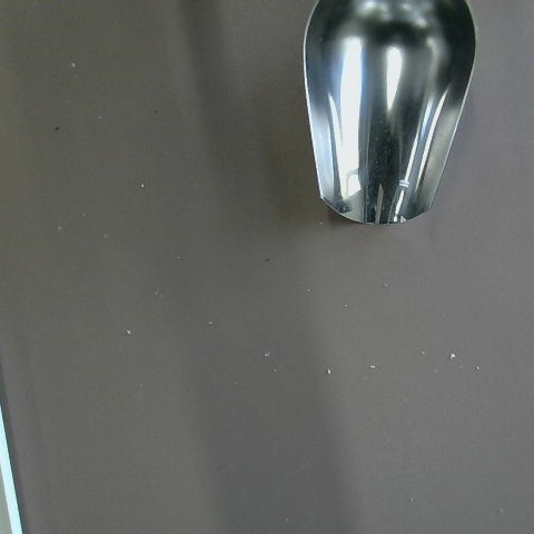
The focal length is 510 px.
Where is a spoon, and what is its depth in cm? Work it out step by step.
Pixel: (388, 63)
Opposite edges: (309, 111), (461, 111)
Size in pixels = 461 - 309 = 152 px
Actual size: about 8.8 cm
Depth = focal length * actual size / size in pixels = 510 * 8.8 / 152 = 29.5 cm
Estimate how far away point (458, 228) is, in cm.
32.7
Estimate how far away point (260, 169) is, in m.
0.335
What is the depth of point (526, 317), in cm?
32.7
